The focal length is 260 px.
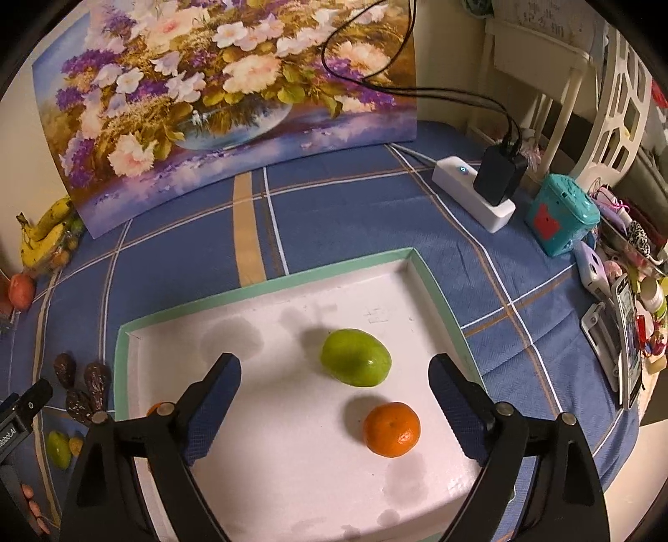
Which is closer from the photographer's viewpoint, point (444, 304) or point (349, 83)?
point (444, 304)

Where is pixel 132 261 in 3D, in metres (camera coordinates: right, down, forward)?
(-0.260, -0.032, 0.257)

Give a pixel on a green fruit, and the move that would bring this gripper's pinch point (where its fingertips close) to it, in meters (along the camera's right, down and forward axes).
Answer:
(356, 363), offset (0.014, 0.014, 0.032)

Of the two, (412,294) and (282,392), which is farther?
(412,294)

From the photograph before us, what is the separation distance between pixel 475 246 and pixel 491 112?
401mm

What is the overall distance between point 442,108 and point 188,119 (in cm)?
46.8

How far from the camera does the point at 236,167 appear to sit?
0.321 meters

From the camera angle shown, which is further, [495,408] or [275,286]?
[275,286]

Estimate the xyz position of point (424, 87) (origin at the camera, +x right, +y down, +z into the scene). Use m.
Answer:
(0.174, -0.377, 0.352)

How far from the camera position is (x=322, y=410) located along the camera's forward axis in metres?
0.175

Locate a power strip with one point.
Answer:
(474, 198)

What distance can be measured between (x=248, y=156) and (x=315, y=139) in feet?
0.325

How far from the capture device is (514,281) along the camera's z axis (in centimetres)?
22.2

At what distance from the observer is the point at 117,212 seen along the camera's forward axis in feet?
0.952

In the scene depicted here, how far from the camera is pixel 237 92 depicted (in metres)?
0.245

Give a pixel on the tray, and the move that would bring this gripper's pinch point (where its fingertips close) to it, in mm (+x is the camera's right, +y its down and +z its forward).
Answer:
(267,288), offset (-55, -35, 77)

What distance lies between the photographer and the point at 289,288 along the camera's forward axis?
214 mm

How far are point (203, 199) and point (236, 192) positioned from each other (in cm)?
5.1

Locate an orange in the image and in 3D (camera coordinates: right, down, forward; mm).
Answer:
(391, 430), at (36, 89, 138)

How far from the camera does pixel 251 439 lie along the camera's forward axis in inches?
6.44

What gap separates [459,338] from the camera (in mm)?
173
